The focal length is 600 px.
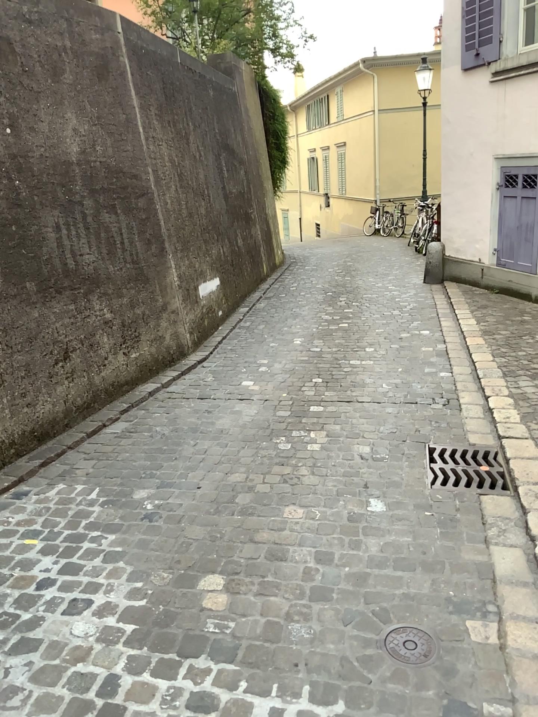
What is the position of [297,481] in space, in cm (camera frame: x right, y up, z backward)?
(14, -63, -299)

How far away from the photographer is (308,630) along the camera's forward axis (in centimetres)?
199

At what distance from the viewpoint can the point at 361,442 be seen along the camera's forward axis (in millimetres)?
3402

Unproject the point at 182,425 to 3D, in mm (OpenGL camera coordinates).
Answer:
(-561, -442, -3801)

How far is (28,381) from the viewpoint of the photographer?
3.46 metres

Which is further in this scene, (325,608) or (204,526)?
(204,526)

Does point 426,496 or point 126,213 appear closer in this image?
point 426,496

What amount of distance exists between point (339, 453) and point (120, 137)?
2.97m

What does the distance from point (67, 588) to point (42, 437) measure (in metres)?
1.49

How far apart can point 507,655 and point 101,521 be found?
174cm

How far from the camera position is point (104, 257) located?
4207 mm

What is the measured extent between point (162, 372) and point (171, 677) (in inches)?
127

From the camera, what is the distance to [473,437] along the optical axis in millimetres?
3408

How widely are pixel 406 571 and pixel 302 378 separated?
2394 mm

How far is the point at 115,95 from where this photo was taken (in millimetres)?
4527

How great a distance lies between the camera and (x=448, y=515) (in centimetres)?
262

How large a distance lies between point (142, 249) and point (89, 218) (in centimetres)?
70

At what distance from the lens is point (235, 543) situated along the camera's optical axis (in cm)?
249

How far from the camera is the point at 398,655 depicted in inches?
73.4

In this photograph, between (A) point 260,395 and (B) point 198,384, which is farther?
(B) point 198,384

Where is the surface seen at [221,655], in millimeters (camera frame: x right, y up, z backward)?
(-155, -951, -1894)

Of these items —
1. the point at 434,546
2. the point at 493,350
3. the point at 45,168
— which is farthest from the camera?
the point at 493,350

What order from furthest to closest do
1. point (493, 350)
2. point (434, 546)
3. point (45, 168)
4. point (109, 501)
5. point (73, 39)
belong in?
point (493, 350)
point (73, 39)
point (45, 168)
point (109, 501)
point (434, 546)
